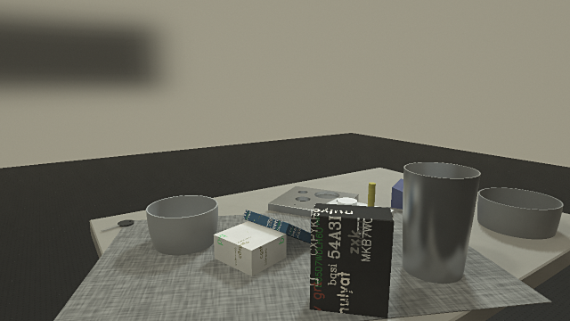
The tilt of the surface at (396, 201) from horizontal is 90°.
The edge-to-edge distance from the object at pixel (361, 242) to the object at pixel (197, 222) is 17cm.
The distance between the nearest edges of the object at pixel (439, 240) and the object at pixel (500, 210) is 15cm.
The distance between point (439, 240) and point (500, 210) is 22cm.
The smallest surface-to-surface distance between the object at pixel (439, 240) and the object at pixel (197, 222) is 26cm.
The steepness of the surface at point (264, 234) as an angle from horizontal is 0°.
